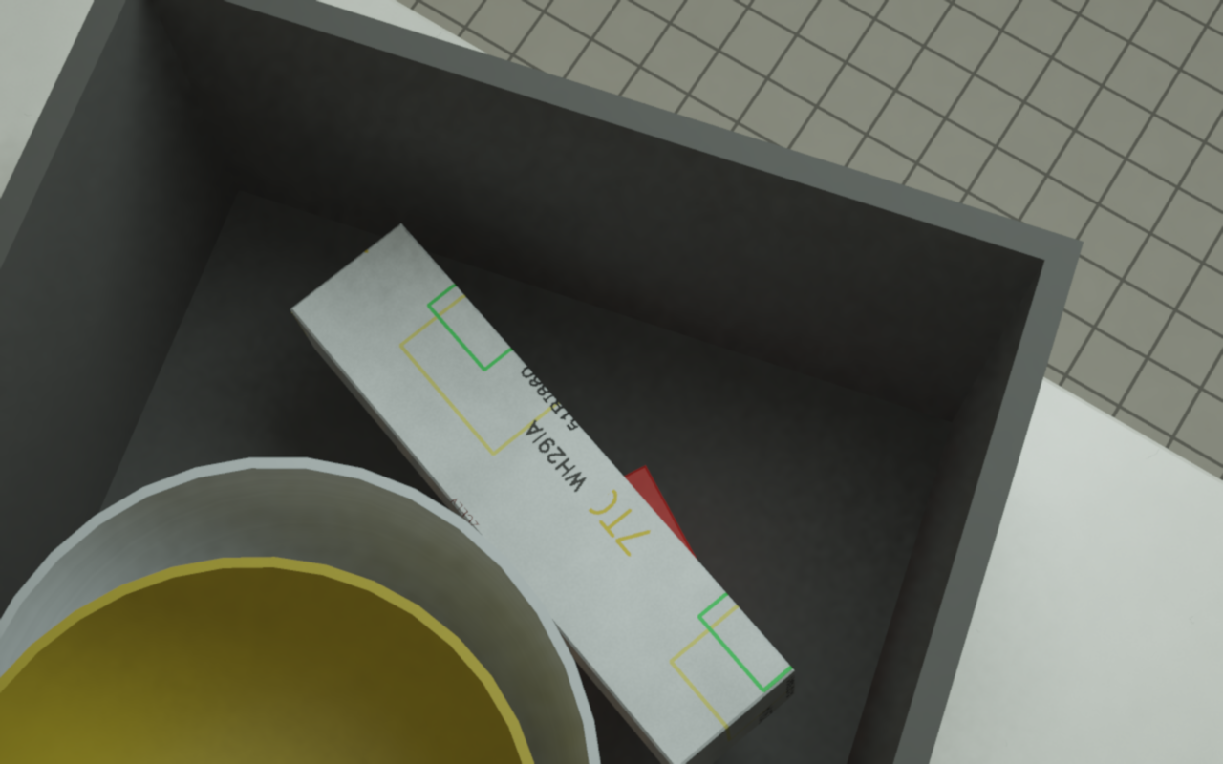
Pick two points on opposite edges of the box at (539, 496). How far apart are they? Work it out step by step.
Physical size ≈ 20.3 cm
Endpoints: (344, 267), (744, 736)
Apparent size = √((744 - 344)² + (736 - 267)²) = 616 px
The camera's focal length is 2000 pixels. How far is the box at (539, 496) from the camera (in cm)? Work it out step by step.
Depth = focal length × physical size / apparent size = 2000 × 20.3 / 616 = 65.9 cm
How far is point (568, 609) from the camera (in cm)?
62.3
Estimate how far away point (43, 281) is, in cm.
60.5
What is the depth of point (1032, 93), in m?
1.668
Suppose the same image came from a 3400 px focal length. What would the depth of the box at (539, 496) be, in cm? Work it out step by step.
Depth = focal length × physical size / apparent size = 3400 × 20.3 / 616 = 112.0 cm
